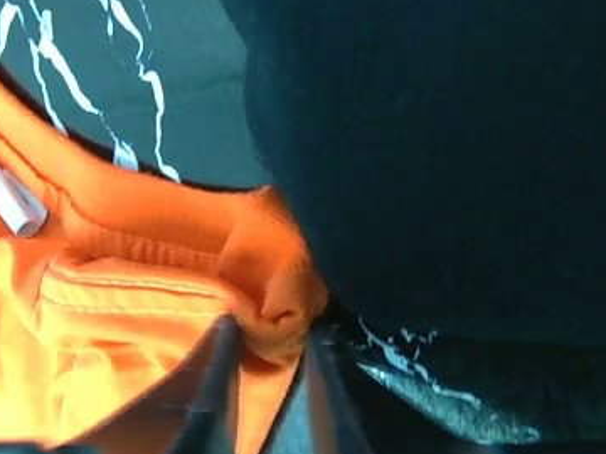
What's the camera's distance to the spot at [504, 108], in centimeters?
10.1
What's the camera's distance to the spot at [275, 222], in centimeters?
14.4
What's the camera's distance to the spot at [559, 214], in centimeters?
10.2
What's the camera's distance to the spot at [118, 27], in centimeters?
16.3
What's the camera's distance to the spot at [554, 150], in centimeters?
9.9
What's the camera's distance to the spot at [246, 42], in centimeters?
13.4
